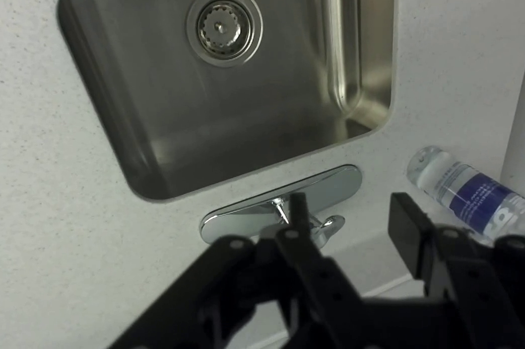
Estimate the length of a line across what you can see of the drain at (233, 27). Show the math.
Actual size ≈ 11.6 cm
Edges: (186, 27), (262, 27)
Size in pixels = 262 - 186 = 76 px
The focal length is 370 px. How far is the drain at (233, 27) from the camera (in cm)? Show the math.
Depth = focal length * actual size / size in pixels = 370 * 11.6 / 76 = 56.5 cm
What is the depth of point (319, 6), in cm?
58.5
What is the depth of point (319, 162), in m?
0.540
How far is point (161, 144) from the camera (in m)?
0.591
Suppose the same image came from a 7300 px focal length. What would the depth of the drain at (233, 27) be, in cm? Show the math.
Depth = focal length * actual size / size in pixels = 7300 * 11.6 / 76 = 1114.2 cm
